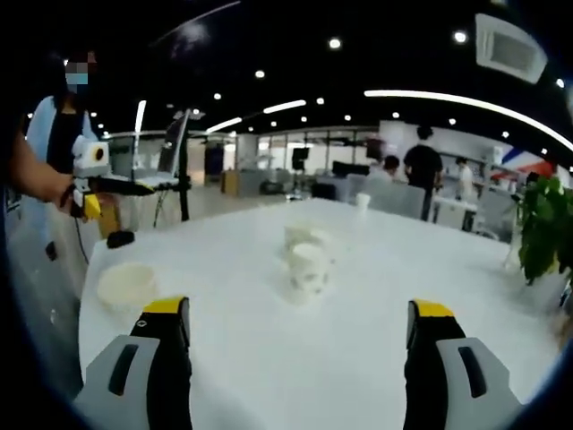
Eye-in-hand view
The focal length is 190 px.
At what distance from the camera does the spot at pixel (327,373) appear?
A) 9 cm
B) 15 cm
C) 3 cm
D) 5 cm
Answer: B)
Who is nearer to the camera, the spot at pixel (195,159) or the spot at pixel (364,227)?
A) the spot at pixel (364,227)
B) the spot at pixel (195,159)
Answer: A)
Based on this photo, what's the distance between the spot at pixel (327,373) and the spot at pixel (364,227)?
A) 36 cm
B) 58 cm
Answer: B)
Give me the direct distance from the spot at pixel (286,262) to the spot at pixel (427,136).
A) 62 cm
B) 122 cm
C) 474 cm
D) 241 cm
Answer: D)
